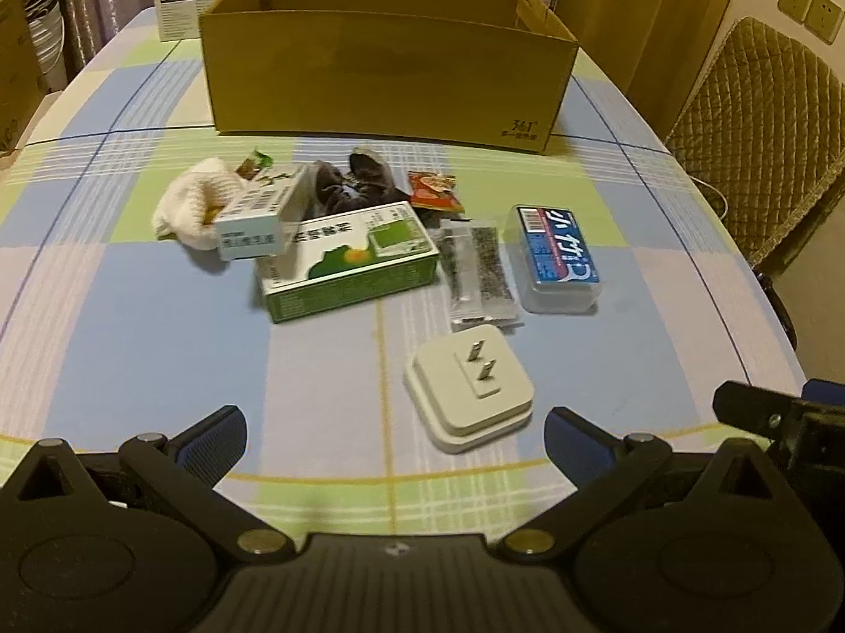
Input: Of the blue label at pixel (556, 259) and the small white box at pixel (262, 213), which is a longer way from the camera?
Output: the blue label
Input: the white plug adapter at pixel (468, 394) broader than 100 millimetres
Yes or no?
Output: no
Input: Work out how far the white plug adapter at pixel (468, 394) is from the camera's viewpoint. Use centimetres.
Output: approx. 24.1 centimetres
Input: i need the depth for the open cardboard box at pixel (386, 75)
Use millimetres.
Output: approx. 372 millimetres
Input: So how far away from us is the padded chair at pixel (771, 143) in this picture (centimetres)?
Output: approx. 63.8 centimetres
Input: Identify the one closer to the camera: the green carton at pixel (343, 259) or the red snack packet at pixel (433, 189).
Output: the green carton
